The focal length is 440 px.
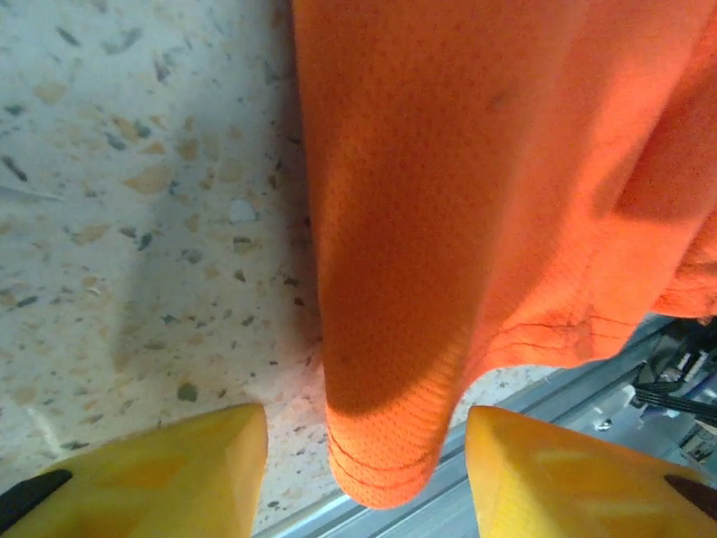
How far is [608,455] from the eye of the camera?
68 mm

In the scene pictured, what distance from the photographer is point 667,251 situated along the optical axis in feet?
0.325

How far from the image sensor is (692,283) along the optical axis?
10.8 cm

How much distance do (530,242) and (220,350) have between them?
0.067m

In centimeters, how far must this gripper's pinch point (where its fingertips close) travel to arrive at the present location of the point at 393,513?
9.3

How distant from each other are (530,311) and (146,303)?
8.8cm

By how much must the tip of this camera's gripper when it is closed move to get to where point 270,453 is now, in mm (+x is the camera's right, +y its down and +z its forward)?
(-22, 9, 8)

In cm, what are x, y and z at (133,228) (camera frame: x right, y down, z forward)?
(-3.0, -0.5, 5.8)

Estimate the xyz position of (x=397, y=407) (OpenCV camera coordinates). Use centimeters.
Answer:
(0.7, 2.4, 7.5)

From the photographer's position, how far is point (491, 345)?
115 millimetres

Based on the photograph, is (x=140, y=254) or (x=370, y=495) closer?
(x=140, y=254)

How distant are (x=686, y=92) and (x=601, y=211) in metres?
0.027

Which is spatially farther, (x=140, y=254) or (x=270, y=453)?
(x=270, y=453)

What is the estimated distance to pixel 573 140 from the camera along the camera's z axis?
0.081 metres

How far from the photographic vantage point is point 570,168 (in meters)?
0.085

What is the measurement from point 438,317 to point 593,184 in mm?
51

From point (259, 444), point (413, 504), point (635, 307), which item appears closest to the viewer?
point (259, 444)

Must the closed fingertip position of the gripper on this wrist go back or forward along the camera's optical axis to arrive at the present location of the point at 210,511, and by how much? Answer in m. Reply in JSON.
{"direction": "back", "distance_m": 0.030}

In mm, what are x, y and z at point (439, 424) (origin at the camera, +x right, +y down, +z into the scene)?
(15, 29, 80)

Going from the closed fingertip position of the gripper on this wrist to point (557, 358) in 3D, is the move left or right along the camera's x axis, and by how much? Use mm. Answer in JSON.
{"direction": "right", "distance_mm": 54}

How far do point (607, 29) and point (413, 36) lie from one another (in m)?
0.043

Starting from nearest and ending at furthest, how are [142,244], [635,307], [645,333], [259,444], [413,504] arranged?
1. [142,244]
2. [259,444]
3. [635,307]
4. [413,504]
5. [645,333]

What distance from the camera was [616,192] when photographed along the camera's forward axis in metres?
0.093

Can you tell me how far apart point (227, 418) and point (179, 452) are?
1.2 centimetres

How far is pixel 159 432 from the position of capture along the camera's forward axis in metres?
0.076

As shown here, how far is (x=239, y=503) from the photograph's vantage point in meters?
0.077

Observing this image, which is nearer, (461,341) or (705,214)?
(461,341)
